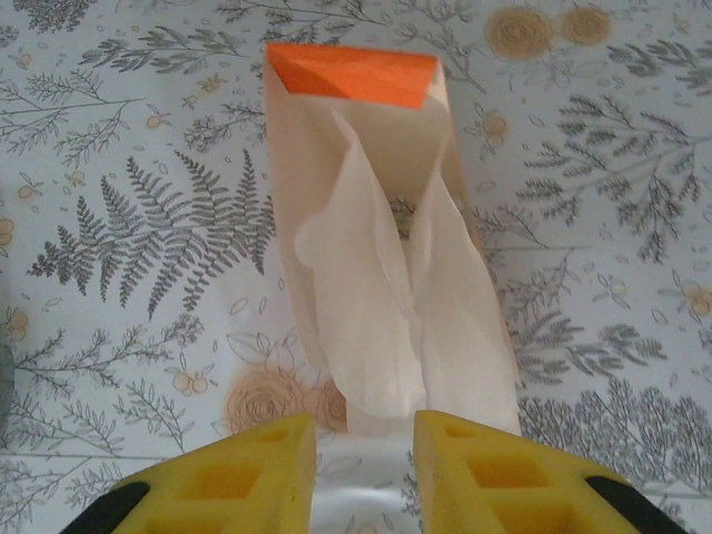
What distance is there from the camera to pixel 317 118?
131mm

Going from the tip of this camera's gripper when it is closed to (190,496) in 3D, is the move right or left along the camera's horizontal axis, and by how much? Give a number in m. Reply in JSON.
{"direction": "left", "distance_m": 0.026}

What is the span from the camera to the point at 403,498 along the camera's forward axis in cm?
21.2

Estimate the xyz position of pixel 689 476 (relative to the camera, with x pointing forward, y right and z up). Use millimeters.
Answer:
(206, 158, -101)

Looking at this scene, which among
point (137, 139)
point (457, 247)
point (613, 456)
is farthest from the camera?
point (137, 139)

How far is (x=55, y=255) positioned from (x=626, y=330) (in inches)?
12.69

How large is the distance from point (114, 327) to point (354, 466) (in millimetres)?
153

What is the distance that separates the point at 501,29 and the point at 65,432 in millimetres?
343

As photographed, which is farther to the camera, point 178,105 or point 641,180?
point 178,105

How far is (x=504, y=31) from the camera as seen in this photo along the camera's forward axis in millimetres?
267

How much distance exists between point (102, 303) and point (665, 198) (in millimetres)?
321

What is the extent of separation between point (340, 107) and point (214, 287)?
5.87 inches

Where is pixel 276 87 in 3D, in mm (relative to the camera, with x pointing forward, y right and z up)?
(128, -25, 53)

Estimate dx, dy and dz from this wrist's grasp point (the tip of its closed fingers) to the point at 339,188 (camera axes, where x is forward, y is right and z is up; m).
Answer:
(0.027, -0.007, 0.057)

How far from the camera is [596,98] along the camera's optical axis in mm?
253

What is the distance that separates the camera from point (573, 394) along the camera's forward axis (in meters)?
0.218

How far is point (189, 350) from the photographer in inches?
9.29

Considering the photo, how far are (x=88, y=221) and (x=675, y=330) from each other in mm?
332

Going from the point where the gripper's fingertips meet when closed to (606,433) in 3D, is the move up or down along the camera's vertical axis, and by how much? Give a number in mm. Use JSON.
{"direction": "down", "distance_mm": 47}

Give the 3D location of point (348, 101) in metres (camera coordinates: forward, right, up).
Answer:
(0.127, -0.003, 0.048)

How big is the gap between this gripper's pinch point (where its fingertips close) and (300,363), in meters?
0.142

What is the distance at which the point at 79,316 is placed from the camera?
0.803ft

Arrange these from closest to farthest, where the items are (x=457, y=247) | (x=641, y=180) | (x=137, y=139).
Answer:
(x=457, y=247)
(x=641, y=180)
(x=137, y=139)

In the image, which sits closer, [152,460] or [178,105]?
[152,460]

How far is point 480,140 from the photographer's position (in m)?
0.252

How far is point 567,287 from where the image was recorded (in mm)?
230
